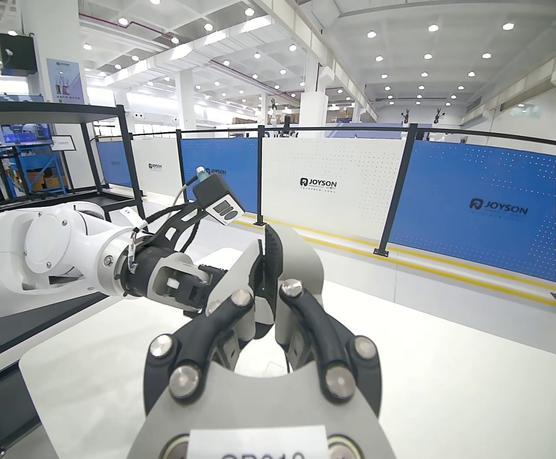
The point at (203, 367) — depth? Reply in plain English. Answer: The point at (203, 367) lies at roughly 6.1 cm from the camera.
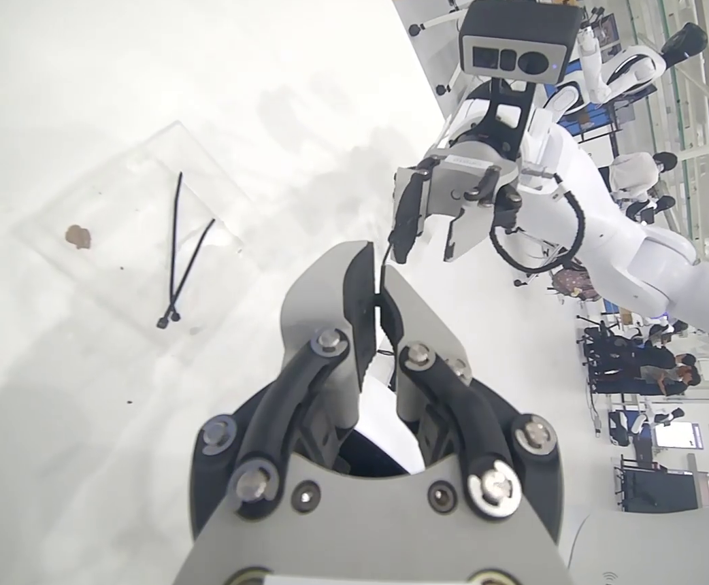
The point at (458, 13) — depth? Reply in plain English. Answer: The point at (458, 13) lies at roughly 188.7 cm from the camera.
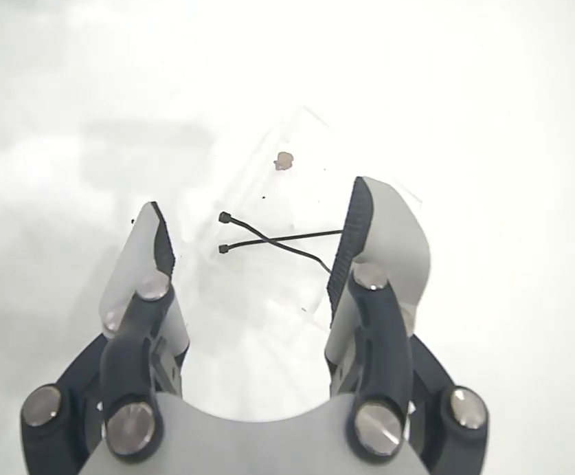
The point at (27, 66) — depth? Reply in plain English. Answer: The point at (27, 66) lies at roughly 15.8 cm from the camera.
